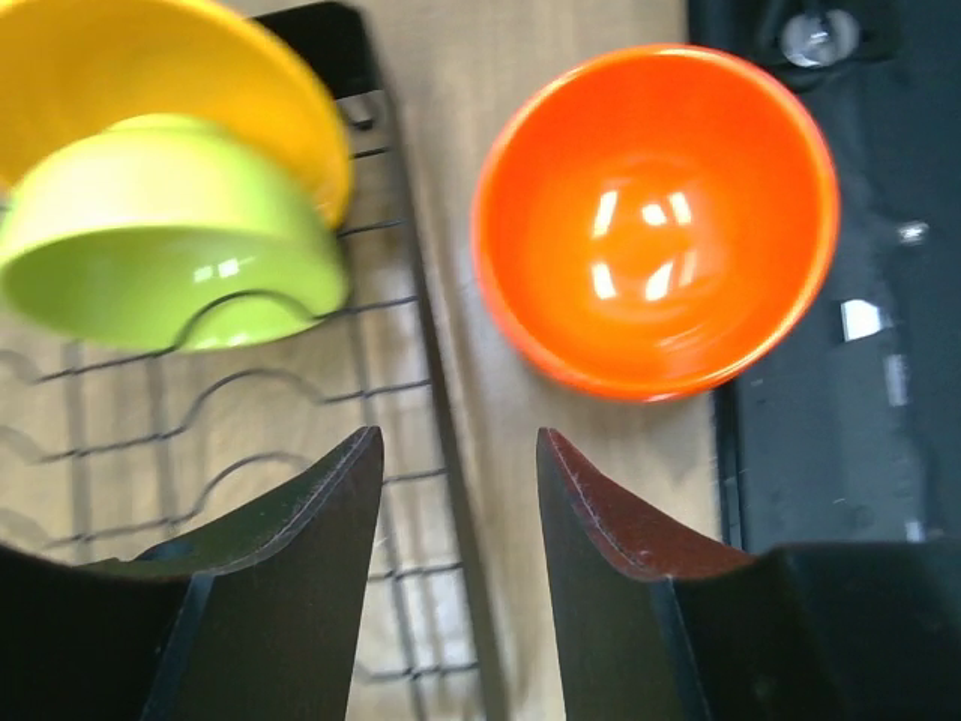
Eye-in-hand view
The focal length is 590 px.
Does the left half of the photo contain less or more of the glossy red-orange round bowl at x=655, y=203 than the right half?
less
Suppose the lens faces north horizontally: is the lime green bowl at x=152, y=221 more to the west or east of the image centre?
west
